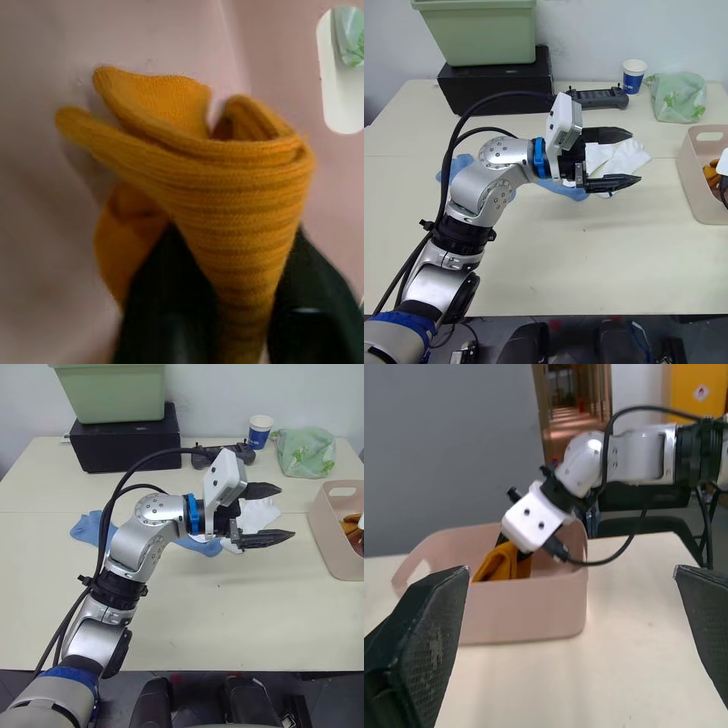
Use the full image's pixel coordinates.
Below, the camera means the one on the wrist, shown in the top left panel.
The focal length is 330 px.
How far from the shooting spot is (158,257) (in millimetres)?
61

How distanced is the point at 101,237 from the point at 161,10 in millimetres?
104

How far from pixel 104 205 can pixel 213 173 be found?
73 mm

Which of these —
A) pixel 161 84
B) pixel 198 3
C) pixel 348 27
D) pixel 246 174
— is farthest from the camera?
pixel 348 27

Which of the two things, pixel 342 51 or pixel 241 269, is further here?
pixel 342 51

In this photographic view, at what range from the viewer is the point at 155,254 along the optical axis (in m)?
0.06

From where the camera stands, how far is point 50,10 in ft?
0.37

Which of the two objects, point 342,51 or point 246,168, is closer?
point 246,168

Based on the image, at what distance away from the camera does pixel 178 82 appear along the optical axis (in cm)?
13.0

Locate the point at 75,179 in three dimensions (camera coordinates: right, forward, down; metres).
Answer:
(-0.040, 0.123, -0.001)

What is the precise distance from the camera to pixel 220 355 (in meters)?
0.06

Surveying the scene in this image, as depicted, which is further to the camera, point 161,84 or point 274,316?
point 161,84

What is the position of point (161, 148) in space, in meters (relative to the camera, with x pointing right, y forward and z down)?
(-0.004, 0.063, -0.006)

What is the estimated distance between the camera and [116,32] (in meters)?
0.13

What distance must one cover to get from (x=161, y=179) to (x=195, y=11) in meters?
0.13

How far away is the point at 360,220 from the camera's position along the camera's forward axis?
0.17 meters

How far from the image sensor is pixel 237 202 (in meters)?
0.05

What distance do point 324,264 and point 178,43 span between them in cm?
12.9

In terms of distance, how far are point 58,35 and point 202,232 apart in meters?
0.10

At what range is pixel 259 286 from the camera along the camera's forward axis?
55mm

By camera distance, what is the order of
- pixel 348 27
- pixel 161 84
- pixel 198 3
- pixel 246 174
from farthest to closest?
pixel 348 27
pixel 198 3
pixel 161 84
pixel 246 174

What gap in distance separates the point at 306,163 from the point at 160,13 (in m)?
0.12

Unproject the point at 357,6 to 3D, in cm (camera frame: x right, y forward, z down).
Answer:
(8.5, 14.9, -8.5)
